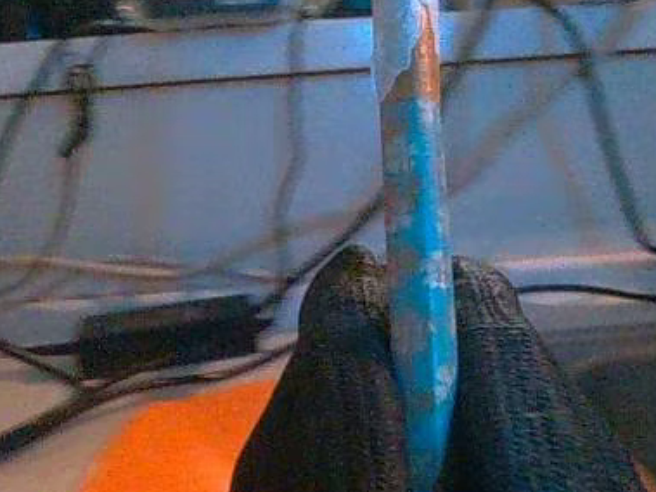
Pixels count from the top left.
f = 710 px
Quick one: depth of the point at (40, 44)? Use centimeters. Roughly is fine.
49

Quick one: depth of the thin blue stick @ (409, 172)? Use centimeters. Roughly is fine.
8

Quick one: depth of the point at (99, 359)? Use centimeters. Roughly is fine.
50

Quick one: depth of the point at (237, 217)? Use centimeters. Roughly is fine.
54

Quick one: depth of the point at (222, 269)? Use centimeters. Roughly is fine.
55

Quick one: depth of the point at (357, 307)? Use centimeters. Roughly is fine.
8

